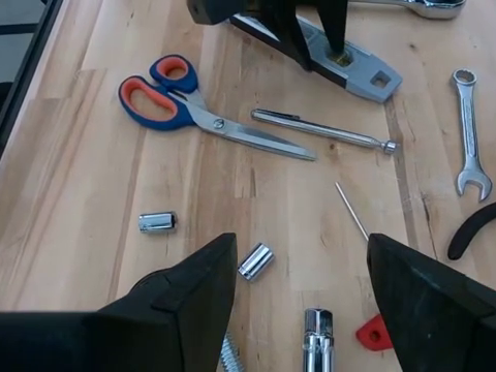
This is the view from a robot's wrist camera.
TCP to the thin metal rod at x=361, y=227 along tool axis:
5 in
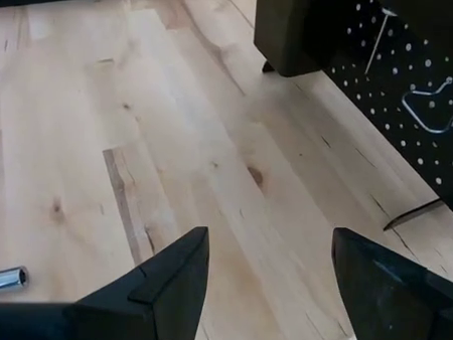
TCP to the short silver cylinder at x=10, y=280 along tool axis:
4 in
